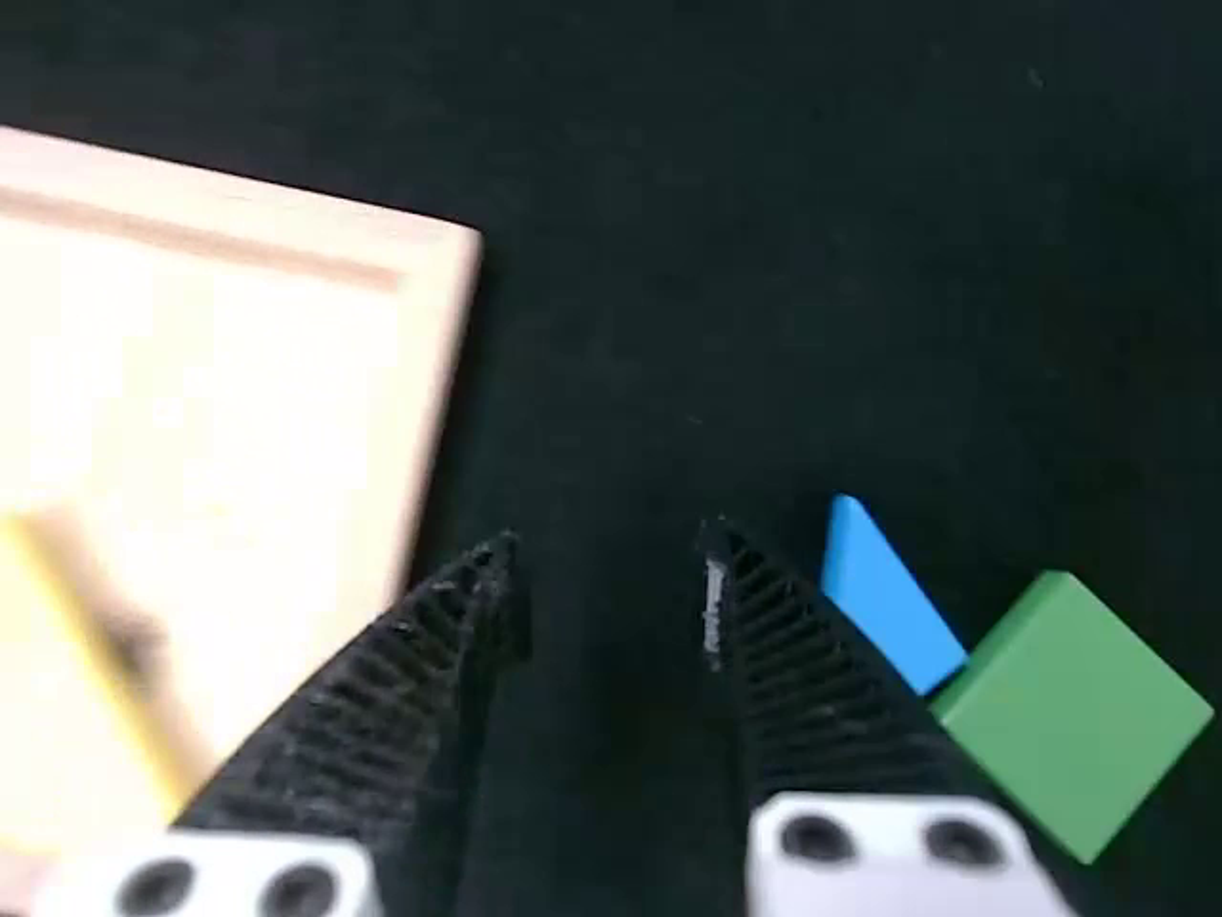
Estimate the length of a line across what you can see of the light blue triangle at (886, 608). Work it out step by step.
Actual size ≈ 3.2 cm
Endpoints: (827, 525), (938, 680)
Size in pixels = √((938 - 827)² + (680 - 525)²) = 191 px
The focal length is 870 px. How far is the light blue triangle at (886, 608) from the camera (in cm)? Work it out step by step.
Depth = focal length × actual size / size in pixels = 870 × 3.2 / 191 = 14.6 cm
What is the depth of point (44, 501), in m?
0.150
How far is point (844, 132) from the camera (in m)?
0.165
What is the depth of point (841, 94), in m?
0.166
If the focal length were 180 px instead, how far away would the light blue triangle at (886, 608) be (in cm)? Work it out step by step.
Depth = focal length × actual size / size in pixels = 180 × 3.2 / 191 = 3.0 cm
